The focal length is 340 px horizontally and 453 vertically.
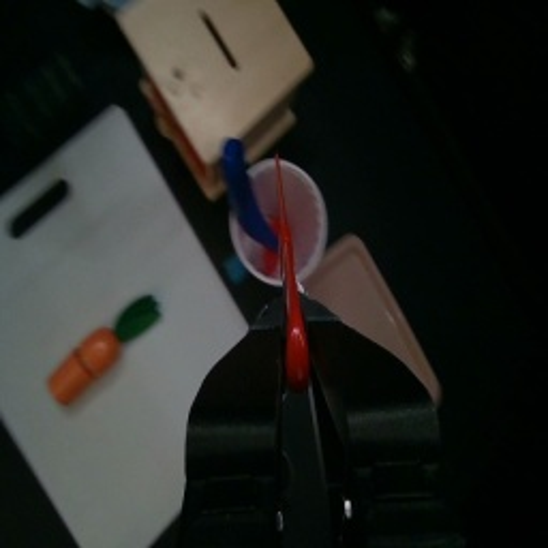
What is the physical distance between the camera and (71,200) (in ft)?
1.582

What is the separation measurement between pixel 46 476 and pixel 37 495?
0.019 meters

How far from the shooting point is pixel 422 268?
534mm

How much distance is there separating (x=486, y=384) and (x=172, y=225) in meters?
0.516

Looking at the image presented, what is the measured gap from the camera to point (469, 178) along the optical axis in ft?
1.826

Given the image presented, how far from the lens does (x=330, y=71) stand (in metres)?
0.563

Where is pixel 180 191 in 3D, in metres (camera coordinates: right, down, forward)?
(-0.141, -0.090, 0.501)

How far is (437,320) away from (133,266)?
46.3 cm

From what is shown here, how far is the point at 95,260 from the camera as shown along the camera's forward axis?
18.66 inches

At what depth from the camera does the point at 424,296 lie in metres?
0.528

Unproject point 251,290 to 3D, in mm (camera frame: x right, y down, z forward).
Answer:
(-36, 19, 494)

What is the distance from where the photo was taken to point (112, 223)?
484 mm

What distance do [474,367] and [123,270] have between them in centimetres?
54.1

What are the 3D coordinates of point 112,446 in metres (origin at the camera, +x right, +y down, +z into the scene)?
(-0.217, 0.173, 0.443)

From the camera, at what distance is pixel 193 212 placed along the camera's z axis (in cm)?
49.8

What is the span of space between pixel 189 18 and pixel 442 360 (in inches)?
19.96

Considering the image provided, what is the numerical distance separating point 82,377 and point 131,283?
110 millimetres

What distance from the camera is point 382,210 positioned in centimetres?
53.8
